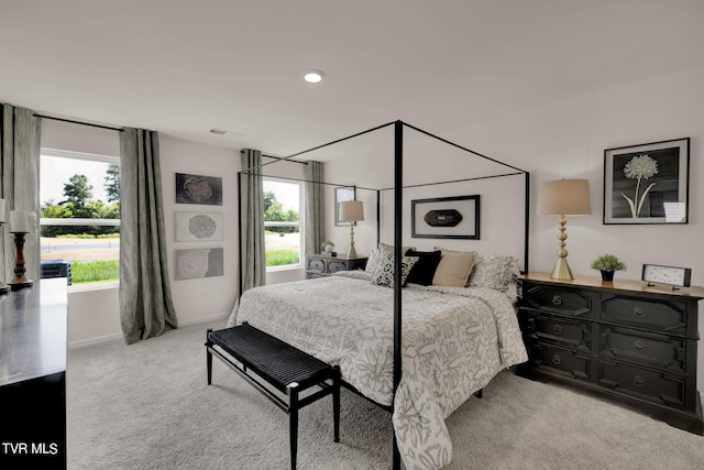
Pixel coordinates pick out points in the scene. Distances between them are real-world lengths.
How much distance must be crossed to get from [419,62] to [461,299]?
1791 mm

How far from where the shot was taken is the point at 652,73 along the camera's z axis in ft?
8.02

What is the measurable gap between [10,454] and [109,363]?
9.40 ft

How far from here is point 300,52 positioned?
2137 millimetres

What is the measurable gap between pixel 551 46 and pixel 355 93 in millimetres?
1422

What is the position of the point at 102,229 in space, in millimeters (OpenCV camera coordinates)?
(-2915, -64, 3795)

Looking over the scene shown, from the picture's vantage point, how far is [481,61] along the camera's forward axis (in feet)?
7.38

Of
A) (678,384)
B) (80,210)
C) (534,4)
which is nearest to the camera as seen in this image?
(534,4)

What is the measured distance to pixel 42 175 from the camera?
3.41 metres

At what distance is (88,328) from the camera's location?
361 centimetres

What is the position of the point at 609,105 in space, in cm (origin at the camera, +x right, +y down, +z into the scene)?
(219, -110, 275)

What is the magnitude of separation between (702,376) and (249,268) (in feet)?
15.4

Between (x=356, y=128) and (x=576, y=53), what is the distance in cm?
215

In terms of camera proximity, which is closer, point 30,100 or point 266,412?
point 266,412

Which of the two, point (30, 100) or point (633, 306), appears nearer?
point (633, 306)

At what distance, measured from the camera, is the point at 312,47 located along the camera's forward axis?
208 cm

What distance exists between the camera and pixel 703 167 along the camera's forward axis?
2352 mm

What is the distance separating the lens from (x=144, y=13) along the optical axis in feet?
5.74

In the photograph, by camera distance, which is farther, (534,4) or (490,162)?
(490,162)

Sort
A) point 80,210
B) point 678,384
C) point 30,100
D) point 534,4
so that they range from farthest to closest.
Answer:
point 80,210
point 30,100
point 678,384
point 534,4

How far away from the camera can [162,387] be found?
265 cm

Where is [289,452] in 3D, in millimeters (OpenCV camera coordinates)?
(-360, 1263, 1881)

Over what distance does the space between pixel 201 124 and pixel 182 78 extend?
1.18m
